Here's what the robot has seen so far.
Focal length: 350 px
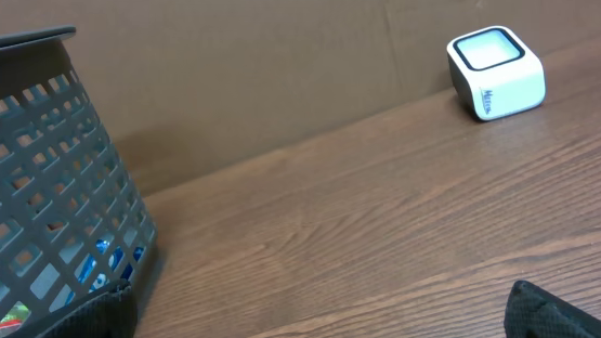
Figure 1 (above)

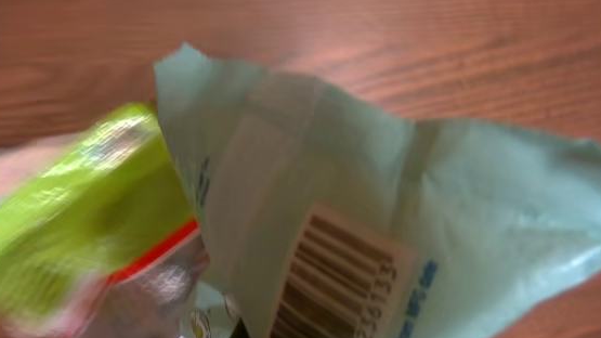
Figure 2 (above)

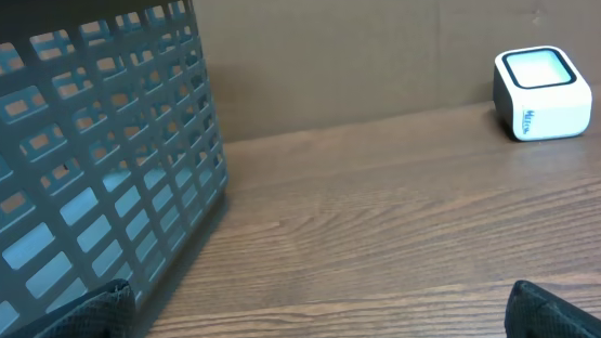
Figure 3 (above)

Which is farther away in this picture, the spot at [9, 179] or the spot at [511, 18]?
The spot at [511, 18]
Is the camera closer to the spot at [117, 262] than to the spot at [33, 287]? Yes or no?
No
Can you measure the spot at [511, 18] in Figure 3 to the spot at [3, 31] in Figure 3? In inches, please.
24 inches
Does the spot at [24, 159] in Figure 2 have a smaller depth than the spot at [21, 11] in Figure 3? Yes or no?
No
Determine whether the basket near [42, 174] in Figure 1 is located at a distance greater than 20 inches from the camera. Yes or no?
No
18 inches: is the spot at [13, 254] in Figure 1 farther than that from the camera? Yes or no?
No
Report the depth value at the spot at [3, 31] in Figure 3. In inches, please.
7 inches
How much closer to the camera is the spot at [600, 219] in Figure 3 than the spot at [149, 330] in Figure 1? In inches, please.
2 inches
